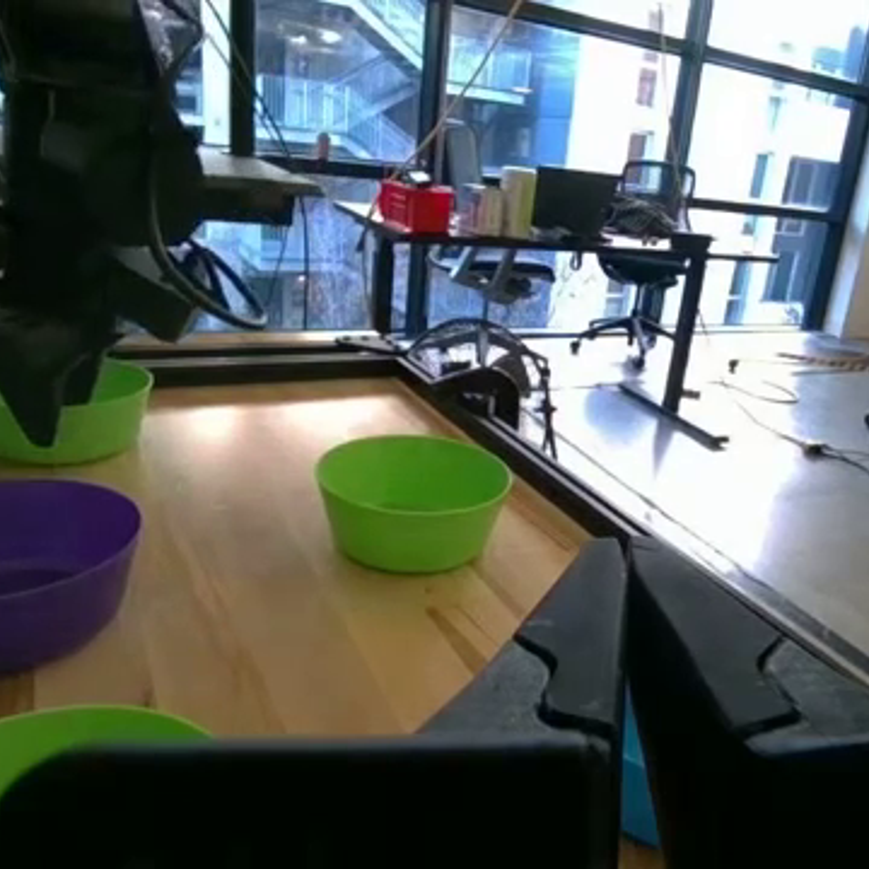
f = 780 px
claw tip to the green mini bowl @ (413, 491) distance	0.430 metres.
